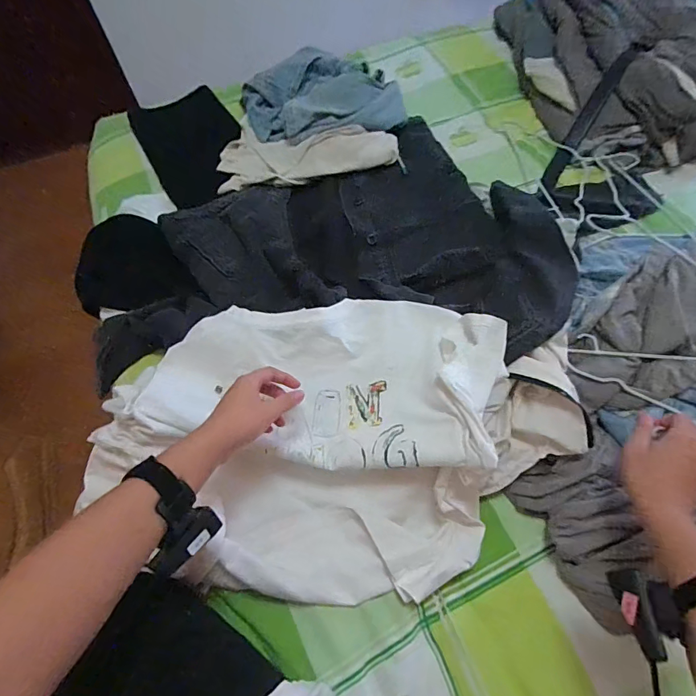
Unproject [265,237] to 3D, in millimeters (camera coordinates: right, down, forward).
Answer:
(-141, -190, 736)

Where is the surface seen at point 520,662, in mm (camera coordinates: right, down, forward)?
(201, 367, 502)

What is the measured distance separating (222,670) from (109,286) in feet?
2.014

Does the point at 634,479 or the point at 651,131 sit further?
the point at 651,131

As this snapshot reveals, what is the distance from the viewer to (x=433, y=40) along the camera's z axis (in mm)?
1053

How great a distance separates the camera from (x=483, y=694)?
483mm

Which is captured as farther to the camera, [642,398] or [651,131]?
[651,131]

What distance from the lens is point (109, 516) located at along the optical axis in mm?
333

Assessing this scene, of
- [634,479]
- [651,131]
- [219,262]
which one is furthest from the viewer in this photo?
[651,131]

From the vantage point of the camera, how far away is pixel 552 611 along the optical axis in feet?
1.721

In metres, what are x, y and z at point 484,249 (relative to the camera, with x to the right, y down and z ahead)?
(0.222, -0.160, 0.695)

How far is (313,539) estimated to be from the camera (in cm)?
56.3

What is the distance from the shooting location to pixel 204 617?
50.5cm

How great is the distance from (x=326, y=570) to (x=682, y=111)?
0.998 m

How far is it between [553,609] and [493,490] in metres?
0.149

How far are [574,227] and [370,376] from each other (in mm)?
412

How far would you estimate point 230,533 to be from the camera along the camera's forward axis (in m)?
0.531

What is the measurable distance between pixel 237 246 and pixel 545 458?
1.886 ft

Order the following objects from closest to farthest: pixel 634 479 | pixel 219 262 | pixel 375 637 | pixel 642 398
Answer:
pixel 634 479, pixel 375 637, pixel 642 398, pixel 219 262

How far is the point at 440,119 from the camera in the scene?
97.4cm

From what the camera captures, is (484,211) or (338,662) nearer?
(338,662)

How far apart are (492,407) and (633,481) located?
0.177m

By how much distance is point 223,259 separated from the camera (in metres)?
0.724
